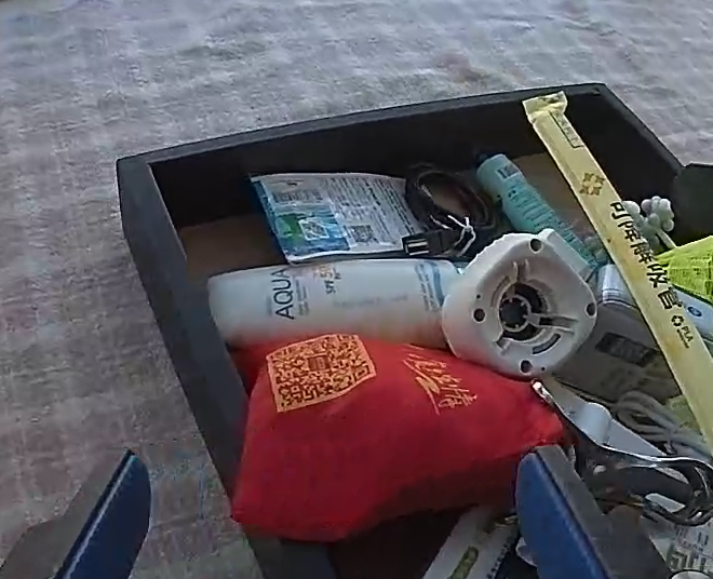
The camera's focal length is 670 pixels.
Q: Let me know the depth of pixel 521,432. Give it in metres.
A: 0.204
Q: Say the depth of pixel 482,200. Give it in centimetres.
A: 36.9
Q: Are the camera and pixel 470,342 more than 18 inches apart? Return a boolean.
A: False
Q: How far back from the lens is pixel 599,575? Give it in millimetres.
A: 78
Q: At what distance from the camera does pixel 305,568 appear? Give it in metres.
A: 0.194
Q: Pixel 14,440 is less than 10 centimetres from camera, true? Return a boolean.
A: False
